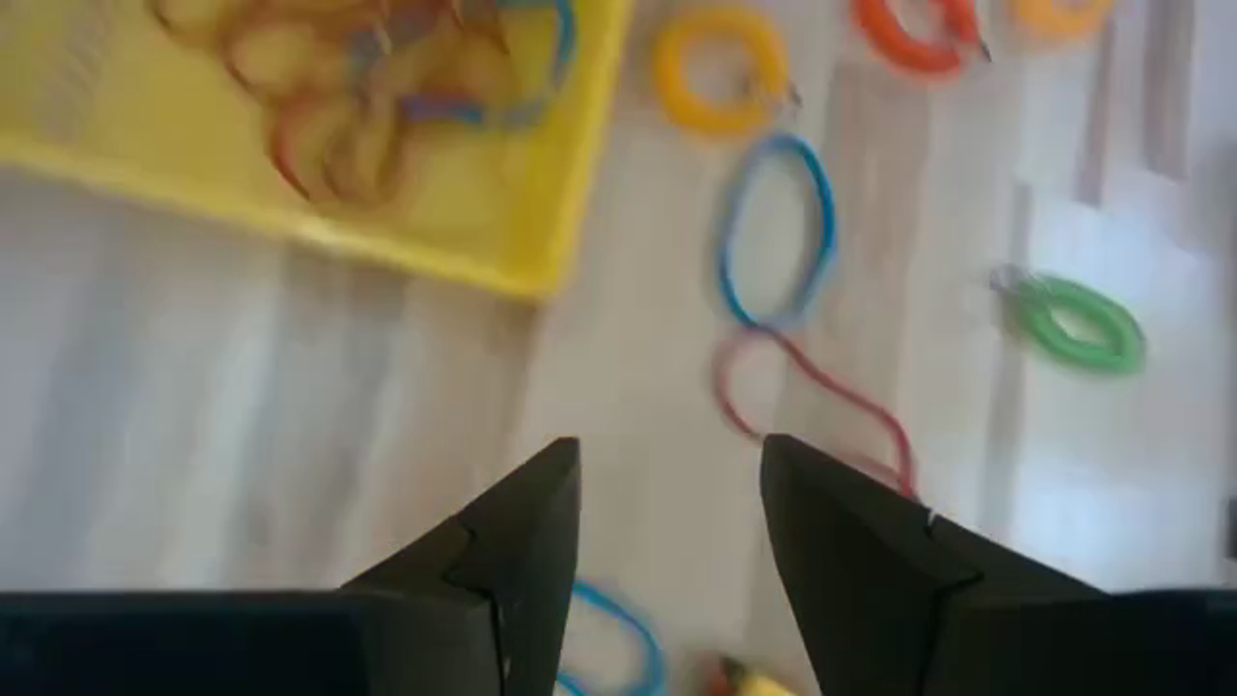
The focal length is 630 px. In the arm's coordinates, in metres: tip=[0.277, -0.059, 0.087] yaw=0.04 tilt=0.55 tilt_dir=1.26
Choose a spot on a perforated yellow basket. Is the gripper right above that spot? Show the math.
Perforated yellow basket: pixel (130, 118)
Going straight down, the gripper lands at: (591, 460)
Gap right in the image ~ -0.141 m
Gap up in the image ~ 0.100 m
Image right, in the arm's axes = (cos(yaw), sin(yaw)) = (cos(0.04), sin(0.04)) = (0.999, 0.040)
Image up, in the arm's axes = (-sin(yaw), cos(yaw)) = (-0.040, 0.999)
Move = gap right * image right + gap up * image up = -0.141 * (0.999, 0.040) + 0.100 * (-0.040, 0.999) = (-0.145, 0.094) m
Target = tip + move = (0.277, -0.059) + (-0.145, 0.094) = (0.132, 0.035) m
Length of the move = sqrt((-0.145)**2 + 0.094**2) = 0.173 m
Lined up (within 0.02 m)? 0.173 >= 0.02, so no
